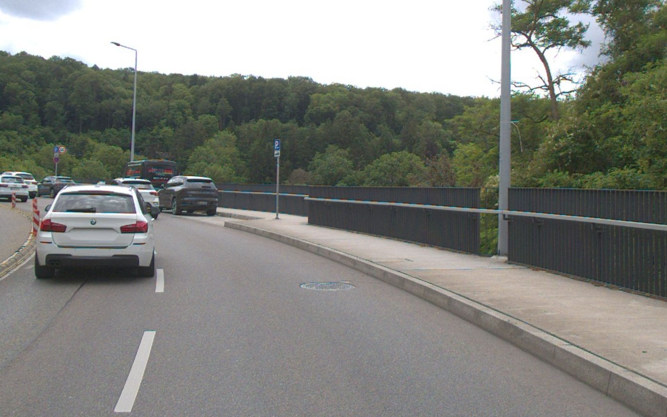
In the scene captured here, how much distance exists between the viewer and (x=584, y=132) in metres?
21.0

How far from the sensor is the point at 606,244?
11487 millimetres

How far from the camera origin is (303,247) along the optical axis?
63.4 feet

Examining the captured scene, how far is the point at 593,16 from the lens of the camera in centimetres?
2646

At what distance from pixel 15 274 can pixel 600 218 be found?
9.30 metres

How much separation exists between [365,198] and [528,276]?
36.8 ft

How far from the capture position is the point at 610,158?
22.2m

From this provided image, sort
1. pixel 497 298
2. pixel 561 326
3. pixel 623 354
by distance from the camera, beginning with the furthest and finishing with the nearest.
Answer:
1. pixel 497 298
2. pixel 561 326
3. pixel 623 354

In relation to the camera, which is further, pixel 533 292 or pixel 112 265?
pixel 112 265

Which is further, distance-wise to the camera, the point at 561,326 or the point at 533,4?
the point at 533,4

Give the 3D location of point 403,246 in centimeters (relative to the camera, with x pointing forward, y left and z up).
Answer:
(1763, -154, -81)

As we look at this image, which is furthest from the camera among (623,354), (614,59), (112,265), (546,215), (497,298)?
(614,59)

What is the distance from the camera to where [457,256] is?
50.8 feet

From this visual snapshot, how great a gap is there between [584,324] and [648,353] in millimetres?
1310

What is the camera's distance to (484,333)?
843cm

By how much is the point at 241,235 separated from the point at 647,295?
14.9m

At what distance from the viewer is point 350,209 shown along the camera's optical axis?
24357 mm

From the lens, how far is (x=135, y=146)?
55826mm

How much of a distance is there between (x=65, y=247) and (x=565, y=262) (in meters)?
7.63

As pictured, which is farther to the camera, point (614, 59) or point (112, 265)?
point (614, 59)

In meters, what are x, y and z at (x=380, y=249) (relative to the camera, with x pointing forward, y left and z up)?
(17.04, -1.01, -0.83)

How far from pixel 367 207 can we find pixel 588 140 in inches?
249

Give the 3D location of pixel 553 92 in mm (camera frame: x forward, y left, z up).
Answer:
(25167, -6962, 3506)
